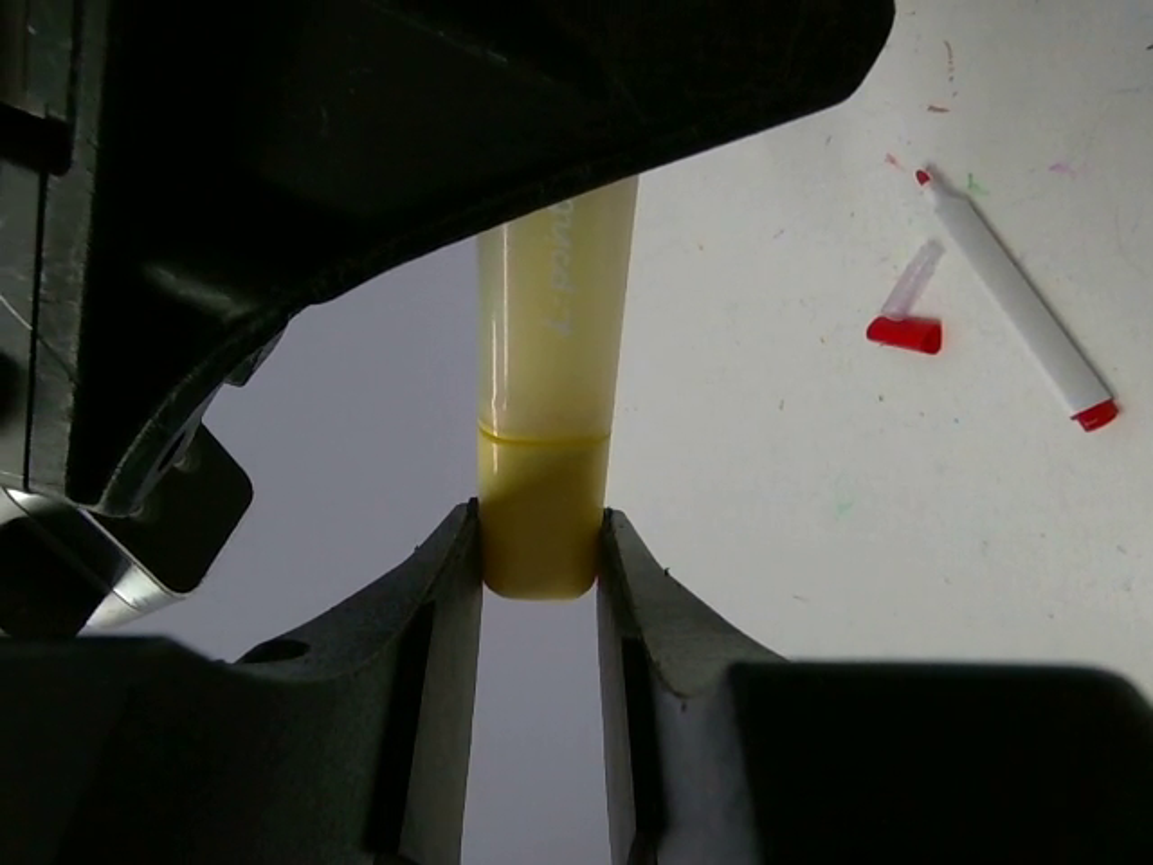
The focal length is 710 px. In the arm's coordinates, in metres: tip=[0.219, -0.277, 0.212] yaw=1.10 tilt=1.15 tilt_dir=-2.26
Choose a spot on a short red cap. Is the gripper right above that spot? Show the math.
Short red cap: pixel (903, 332)
Spot straight below the gripper: (1151, 328)
Offset right in the image ≈ -0.078 m
Offset up in the image ≈ -0.043 m
Image right, in the arm's axes = (cos(yaw), sin(yaw)) = (cos(1.10), sin(1.10)) = (0.454, 0.891)
Image up, in the arm's axes = (-sin(yaw), cos(yaw)) = (-0.891, 0.454)
Move = offset right × image right + offset up × image up = -0.078 × (0.454, 0.891) + (-0.043) × (-0.891, 0.454) = (0.003, -0.089) m
Target = tip + move = (0.219, -0.277) + (0.003, -0.089) = (0.222, -0.366) m
Length of the move = √(0.003² + (-0.089)²) = 0.089 m
Lined up (within 0.02 m)? 0.089 ≥ 0.02, so no
